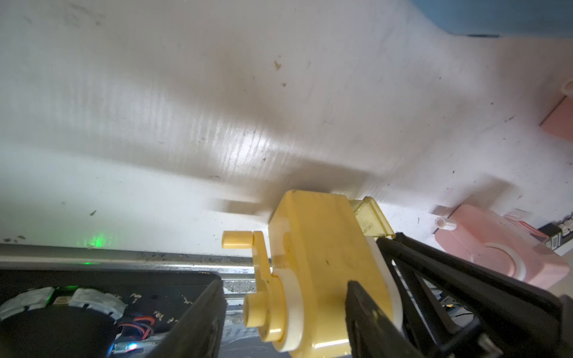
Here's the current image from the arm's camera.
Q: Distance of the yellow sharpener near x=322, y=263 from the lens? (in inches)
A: roughly 4.1in
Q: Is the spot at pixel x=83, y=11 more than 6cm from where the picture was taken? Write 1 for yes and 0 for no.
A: 1
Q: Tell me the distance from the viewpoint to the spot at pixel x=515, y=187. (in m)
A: roughly 0.234m
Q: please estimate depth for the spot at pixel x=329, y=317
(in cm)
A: roughly 8.9cm
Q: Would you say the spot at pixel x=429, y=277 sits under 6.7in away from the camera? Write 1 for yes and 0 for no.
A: 1
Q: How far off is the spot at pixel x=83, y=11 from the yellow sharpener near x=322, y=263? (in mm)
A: roughly 144mm
